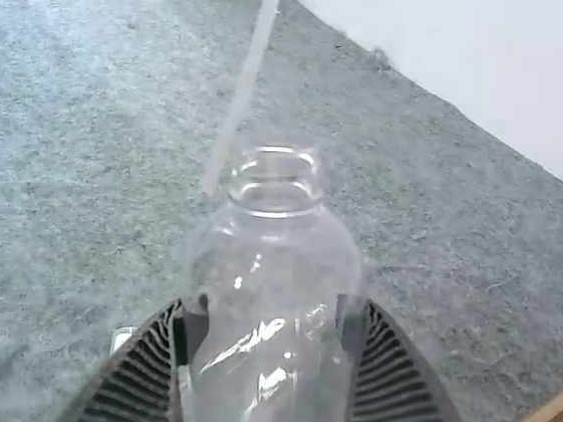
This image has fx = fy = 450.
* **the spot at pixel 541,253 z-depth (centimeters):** 32.7
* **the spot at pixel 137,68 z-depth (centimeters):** 39.0
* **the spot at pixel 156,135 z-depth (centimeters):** 34.1
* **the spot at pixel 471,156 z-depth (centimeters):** 38.7
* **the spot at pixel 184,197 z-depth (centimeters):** 30.7
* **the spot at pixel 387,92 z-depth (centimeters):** 44.3
